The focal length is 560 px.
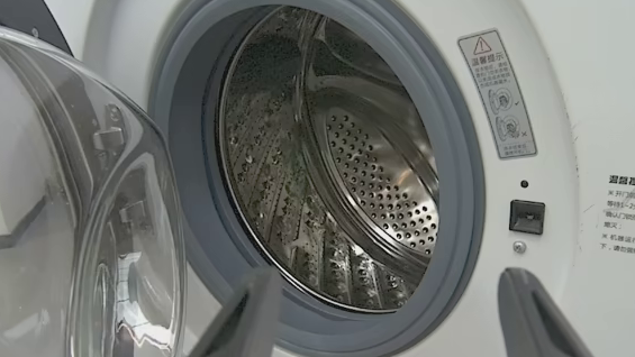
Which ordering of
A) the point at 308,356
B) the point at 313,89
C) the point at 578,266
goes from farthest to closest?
the point at 313,89 > the point at 308,356 > the point at 578,266

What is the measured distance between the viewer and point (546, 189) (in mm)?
337

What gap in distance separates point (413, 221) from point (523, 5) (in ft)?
1.707

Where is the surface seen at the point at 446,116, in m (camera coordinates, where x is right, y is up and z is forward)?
(0.085, 0.041, 0.359)

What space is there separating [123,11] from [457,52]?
31.0 cm

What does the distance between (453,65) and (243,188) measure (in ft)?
1.117

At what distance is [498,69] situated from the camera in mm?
332

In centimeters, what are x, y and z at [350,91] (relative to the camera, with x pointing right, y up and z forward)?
(4.5, 12.0, 76.0)

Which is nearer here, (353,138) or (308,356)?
(308,356)

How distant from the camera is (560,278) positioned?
0.342 meters

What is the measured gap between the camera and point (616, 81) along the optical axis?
28.1cm

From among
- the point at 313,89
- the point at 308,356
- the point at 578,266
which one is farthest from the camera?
the point at 313,89

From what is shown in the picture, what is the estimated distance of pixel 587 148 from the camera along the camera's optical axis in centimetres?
29.8

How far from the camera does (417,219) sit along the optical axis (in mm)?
780

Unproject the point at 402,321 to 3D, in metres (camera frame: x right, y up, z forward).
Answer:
(0.067, -0.112, 0.428)

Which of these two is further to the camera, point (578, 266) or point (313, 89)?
point (313, 89)

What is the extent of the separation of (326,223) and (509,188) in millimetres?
464

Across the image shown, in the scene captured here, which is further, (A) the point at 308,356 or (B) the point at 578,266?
(A) the point at 308,356

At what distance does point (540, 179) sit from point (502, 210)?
34 mm

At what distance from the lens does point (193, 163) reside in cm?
55.5

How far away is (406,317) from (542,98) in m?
0.198

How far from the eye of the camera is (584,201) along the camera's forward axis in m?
0.307

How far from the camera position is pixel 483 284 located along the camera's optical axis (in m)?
0.381
